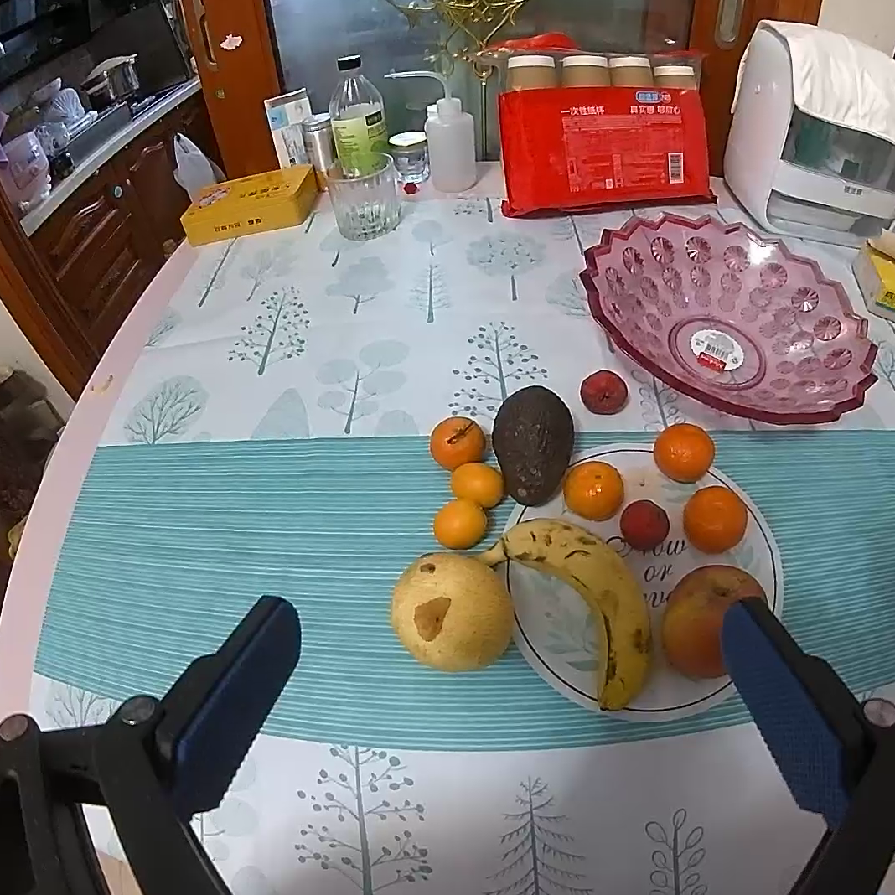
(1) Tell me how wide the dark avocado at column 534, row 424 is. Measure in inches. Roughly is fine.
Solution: 2in
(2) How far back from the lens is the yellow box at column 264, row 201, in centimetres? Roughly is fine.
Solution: 56cm
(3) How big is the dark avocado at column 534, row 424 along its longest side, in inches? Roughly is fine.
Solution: 3in
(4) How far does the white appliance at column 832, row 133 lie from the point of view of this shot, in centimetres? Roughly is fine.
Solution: 45cm
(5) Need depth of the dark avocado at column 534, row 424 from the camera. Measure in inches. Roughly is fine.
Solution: 13in
